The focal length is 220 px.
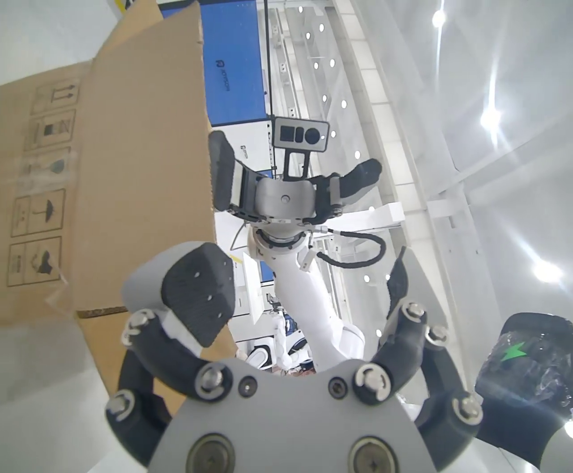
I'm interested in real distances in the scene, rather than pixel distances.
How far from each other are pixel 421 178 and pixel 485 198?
4.671 feet

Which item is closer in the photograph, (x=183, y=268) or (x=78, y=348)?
(x=183, y=268)

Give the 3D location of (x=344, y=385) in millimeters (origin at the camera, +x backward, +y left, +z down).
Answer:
(-59, -15, 42)

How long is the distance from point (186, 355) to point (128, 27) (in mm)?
319

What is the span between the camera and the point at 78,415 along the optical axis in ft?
0.887

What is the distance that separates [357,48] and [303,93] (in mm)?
1967

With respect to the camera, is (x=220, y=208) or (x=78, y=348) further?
(x=78, y=348)

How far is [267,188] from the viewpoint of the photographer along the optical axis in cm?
19.8

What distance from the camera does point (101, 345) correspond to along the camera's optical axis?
0.152 meters

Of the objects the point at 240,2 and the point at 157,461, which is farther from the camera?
the point at 240,2

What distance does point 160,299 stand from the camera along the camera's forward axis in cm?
7.4

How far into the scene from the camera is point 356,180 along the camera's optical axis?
16.1cm

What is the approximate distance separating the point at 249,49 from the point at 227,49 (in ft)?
0.692

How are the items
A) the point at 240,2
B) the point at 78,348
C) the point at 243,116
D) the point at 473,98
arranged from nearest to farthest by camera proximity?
the point at 78,348 → the point at 240,2 → the point at 243,116 → the point at 473,98

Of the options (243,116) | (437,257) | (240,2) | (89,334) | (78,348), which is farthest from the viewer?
(437,257)

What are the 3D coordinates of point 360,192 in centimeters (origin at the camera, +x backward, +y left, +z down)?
(-16.4, -5.2, -3.4)

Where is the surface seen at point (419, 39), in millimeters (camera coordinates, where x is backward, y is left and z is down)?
(-3993, -2552, -3980)

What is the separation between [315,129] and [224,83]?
273.7 cm

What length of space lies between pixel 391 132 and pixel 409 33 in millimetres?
2012

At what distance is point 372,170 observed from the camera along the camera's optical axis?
0.149 m

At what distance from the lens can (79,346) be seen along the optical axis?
296 mm

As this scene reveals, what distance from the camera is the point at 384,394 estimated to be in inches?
2.14

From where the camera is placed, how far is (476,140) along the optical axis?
355.8 centimetres
